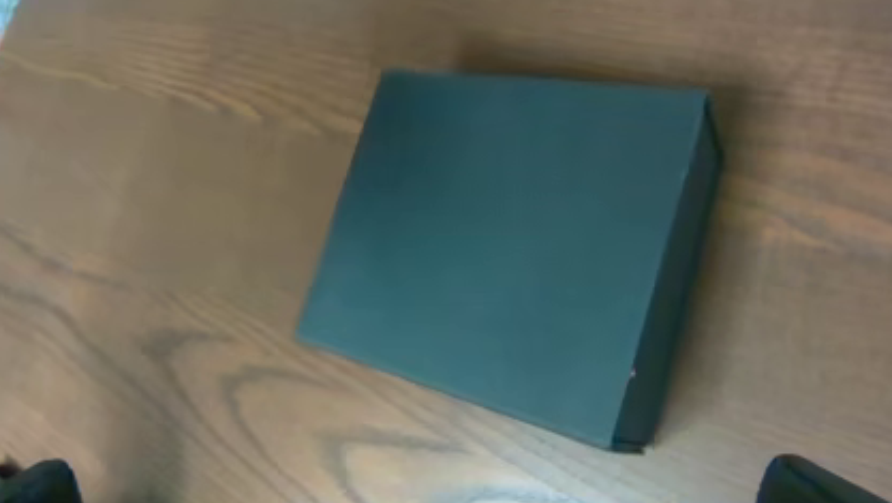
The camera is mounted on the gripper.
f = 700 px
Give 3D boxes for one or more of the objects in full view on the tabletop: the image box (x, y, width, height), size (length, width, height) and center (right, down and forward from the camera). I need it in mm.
1. dark green box: [297, 71, 424, 378]; [201, 179, 86]; [40, -1, 418] mm

